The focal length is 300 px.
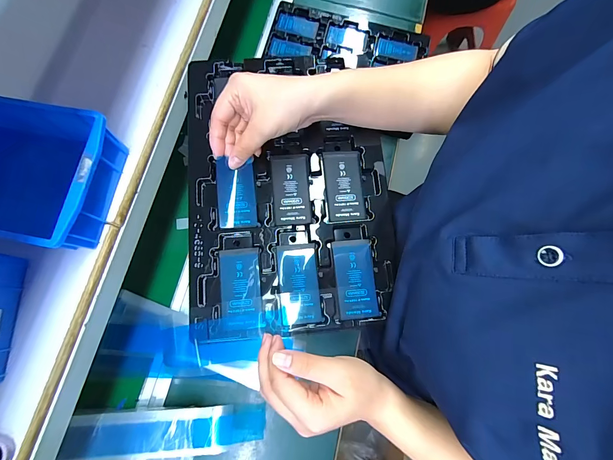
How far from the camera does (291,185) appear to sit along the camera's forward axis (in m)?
0.35

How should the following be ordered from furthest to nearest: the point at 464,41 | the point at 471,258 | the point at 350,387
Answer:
1. the point at 464,41
2. the point at 350,387
3. the point at 471,258

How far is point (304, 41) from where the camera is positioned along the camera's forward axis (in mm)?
627

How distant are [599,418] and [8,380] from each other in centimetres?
46.0

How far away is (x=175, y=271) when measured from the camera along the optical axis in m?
0.56

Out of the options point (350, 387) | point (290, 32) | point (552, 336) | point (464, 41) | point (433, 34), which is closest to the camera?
point (552, 336)

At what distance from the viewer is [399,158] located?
0.60m

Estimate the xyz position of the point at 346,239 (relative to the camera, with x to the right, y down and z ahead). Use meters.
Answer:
(0.046, 0.010, 0.348)

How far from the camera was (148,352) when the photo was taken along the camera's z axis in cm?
50.9

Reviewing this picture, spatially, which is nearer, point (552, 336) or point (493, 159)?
point (552, 336)

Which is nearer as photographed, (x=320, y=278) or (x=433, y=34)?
(x=320, y=278)

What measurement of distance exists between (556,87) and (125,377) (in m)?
0.65

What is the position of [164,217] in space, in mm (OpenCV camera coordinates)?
(-283, -25, 605)

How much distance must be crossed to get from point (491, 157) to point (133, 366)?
58.6 cm

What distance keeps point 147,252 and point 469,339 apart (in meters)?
0.56

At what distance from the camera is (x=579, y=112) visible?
173 mm

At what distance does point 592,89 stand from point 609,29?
3.4cm

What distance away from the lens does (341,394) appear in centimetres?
25.3

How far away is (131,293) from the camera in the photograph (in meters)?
0.53

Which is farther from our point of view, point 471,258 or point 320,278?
point 320,278

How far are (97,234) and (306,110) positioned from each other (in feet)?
0.83

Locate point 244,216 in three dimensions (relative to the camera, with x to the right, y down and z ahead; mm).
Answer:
(-70, -15, 342)

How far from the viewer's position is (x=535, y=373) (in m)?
0.17
